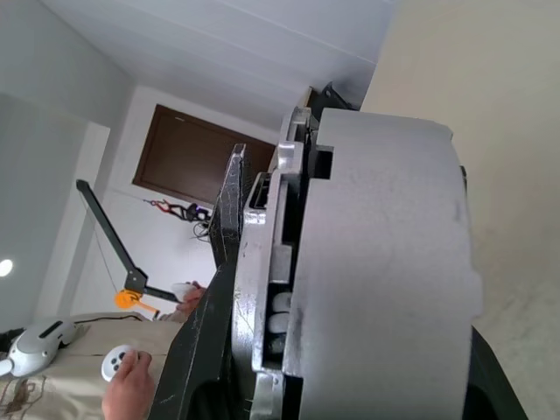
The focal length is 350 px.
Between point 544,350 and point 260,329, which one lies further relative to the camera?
point 544,350

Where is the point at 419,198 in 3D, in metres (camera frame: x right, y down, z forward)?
(0.026, -0.002, 0.062)

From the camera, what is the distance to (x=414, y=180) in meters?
0.064

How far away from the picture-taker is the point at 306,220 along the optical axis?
0.198 feet

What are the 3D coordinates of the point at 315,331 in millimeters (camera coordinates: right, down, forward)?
(7, 20, 57)

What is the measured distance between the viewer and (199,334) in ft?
0.221

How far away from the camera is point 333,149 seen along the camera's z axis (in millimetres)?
69

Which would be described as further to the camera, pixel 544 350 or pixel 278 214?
pixel 544 350

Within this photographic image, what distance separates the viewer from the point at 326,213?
0.200 feet

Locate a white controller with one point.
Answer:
(116, 360)

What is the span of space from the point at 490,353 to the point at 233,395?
0.168ft

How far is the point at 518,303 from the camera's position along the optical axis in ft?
0.697

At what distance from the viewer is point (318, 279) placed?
58 mm

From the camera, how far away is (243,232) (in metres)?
0.068

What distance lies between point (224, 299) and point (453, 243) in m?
0.045

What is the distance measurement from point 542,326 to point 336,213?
20.5 centimetres
